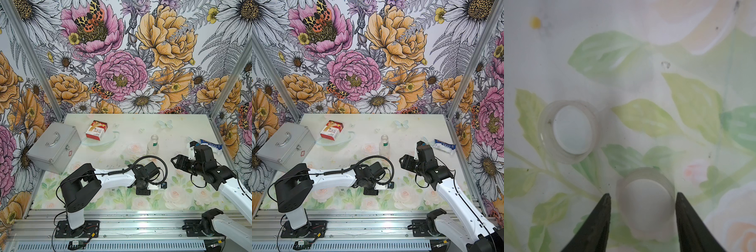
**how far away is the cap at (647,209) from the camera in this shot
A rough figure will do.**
9 cm.

